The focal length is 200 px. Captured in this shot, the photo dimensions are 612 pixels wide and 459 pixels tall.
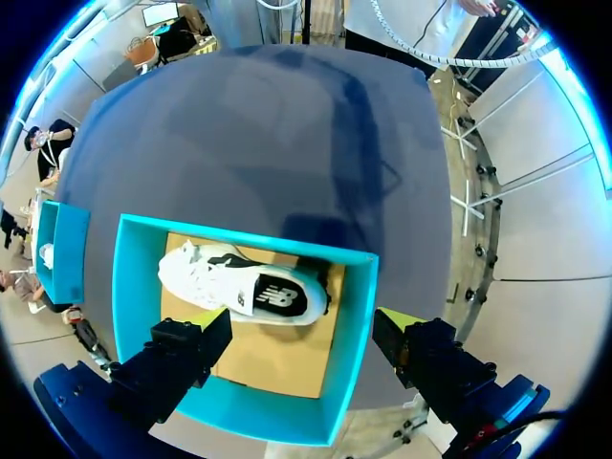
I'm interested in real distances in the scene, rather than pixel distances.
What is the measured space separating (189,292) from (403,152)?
48.9 cm

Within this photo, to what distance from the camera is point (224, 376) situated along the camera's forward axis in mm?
310

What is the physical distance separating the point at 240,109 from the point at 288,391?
0.62 meters

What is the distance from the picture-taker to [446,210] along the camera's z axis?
36.4 centimetres

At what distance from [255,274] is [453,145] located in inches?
71.32

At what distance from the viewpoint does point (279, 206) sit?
0.36 m

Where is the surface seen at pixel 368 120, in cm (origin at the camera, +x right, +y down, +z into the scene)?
(14.7, -25.7, 39.2)

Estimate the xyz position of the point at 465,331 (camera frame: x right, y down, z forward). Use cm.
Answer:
(121.9, 73.5, 102.9)

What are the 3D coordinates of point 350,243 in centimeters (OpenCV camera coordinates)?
(8.2, 1.6, 35.3)

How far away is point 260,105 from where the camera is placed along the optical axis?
397 millimetres

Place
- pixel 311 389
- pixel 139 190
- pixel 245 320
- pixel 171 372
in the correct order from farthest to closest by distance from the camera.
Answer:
pixel 139 190 → pixel 311 389 → pixel 245 320 → pixel 171 372

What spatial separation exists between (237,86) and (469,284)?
1732 mm

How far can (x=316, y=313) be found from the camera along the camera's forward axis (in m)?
0.23

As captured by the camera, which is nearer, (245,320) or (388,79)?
(245,320)

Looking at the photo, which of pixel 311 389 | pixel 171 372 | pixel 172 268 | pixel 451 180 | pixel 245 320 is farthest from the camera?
pixel 451 180

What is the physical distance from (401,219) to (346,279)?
0.16 metres

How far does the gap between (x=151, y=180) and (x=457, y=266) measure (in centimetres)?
165.2

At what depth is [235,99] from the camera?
40.2cm

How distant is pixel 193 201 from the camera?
1.196ft

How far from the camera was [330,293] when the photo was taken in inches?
13.32

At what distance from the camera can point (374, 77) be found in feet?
1.36

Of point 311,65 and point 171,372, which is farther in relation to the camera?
point 311,65

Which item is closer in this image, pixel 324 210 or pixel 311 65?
pixel 324 210
